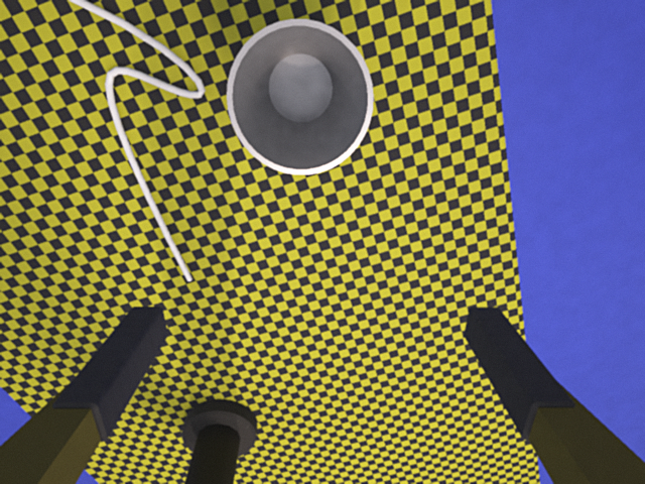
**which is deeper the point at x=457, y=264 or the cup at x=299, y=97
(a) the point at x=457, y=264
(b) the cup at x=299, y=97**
a

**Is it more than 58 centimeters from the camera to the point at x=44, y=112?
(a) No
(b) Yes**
a

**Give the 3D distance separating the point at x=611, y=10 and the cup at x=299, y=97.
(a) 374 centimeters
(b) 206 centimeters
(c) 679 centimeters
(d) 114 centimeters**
d

